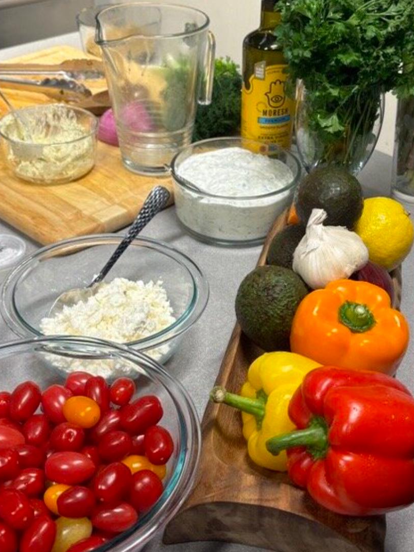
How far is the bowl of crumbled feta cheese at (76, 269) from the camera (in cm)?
89.7
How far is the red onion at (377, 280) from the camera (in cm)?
83.1
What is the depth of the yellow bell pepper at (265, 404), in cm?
64.5
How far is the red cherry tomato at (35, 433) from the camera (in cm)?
66.7
